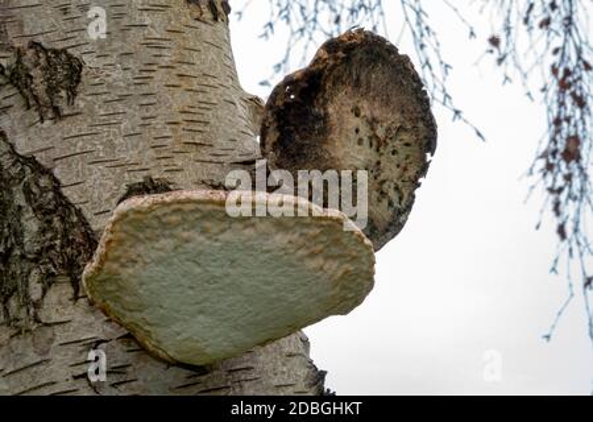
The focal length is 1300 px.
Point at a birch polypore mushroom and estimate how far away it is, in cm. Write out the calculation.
Position in the image: (223, 273)
Opposite edges: (83, 278), (373, 265)
Span in pixels = √((373 - 83)² + (278 - 265)²) = 290 px
Physical span ≈ 17.5 cm
Depth = focal length · physical span / span in pixels = 1300 · 17.5 / 290 = 78.4 cm
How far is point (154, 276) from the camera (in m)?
0.78
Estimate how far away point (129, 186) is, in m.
0.91
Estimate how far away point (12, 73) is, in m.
0.96
